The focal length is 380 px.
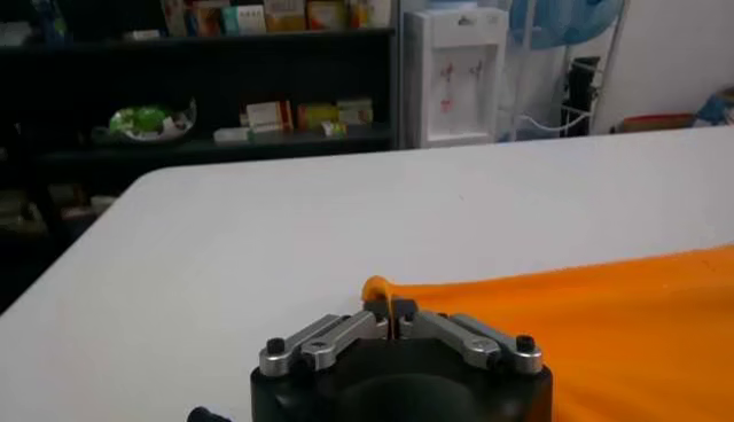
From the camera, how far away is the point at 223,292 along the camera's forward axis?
9.90 inches

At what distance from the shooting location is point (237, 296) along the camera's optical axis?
249 millimetres

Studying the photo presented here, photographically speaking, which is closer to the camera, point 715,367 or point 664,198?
point 715,367

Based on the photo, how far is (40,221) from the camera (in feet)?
5.36

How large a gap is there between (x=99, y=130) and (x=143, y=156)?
204 mm

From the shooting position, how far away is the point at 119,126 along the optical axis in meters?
1.37

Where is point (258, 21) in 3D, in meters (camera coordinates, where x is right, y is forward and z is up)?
(-0.417, 1.395, 0.719)

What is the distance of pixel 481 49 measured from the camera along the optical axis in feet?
4.21

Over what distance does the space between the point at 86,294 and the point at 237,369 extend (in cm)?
14.0

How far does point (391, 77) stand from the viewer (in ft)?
5.00

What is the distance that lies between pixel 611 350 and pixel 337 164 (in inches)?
12.04

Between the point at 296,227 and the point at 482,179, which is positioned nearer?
the point at 296,227

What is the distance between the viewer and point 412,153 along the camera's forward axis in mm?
438

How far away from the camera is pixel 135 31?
1450 millimetres

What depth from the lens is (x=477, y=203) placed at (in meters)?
0.34

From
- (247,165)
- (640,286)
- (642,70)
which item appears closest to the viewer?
(640,286)

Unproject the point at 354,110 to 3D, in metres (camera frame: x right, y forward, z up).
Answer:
(-0.065, 1.577, 0.433)

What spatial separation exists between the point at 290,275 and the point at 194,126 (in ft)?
5.20

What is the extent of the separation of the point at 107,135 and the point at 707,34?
2.59m

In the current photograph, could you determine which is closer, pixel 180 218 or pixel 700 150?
pixel 180 218

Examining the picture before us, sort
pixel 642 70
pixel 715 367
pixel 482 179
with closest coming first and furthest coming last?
pixel 715 367 → pixel 482 179 → pixel 642 70

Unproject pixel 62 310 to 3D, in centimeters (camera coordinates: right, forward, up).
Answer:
(-20.2, 24.5, -6.3)

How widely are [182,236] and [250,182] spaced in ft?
0.33
